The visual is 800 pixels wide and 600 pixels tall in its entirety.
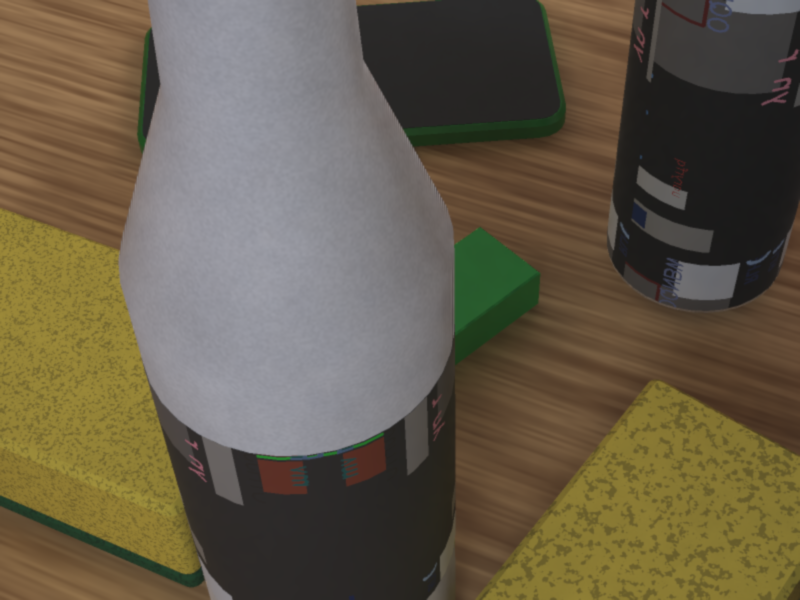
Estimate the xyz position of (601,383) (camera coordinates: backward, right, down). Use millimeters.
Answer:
(-397, 58, 24)

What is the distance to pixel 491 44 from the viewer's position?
0.481 meters

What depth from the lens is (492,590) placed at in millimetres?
319

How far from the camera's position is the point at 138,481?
33.6 centimetres

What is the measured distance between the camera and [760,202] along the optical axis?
1.227 ft

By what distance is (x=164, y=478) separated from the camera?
336 millimetres

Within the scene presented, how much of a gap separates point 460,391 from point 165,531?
0.326ft

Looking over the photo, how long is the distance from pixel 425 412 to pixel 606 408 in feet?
0.474

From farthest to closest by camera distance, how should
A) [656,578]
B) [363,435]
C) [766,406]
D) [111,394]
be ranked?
[766,406] → [111,394] → [656,578] → [363,435]

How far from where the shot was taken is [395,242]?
22.8 centimetres

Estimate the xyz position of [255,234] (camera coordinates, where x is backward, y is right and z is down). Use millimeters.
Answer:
(-216, -22, -10)

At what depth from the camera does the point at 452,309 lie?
0.256 m

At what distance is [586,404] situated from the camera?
393 mm

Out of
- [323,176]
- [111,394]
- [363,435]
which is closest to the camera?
[323,176]

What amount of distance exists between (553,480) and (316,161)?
187mm

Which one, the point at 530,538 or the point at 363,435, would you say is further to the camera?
the point at 530,538

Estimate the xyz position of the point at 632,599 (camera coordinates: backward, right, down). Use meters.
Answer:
(-0.316, 0.053, 0.068)

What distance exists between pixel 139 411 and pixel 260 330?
0.133 meters

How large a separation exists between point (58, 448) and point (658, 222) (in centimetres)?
17.2

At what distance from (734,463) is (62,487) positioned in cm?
16.6

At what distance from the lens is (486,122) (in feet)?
1.498

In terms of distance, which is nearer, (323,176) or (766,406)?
(323,176)

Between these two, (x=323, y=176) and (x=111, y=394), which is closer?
(x=323, y=176)
